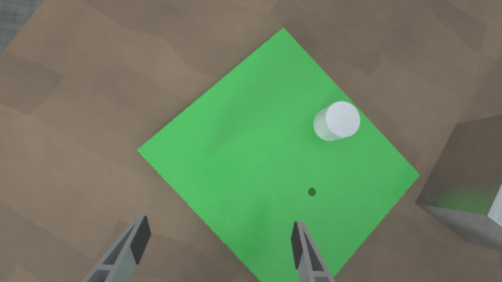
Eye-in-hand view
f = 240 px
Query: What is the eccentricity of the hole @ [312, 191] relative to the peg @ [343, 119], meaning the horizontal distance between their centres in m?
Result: about 0.05m
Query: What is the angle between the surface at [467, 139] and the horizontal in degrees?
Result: about 90 deg
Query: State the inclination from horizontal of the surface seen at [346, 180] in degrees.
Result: about 0 deg
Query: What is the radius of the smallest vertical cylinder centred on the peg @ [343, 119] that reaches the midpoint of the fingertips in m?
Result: about 0.10m
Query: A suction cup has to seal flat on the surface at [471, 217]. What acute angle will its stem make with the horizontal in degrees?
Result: about 1 deg
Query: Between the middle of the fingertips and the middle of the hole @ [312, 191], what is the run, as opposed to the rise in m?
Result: about 0.07m
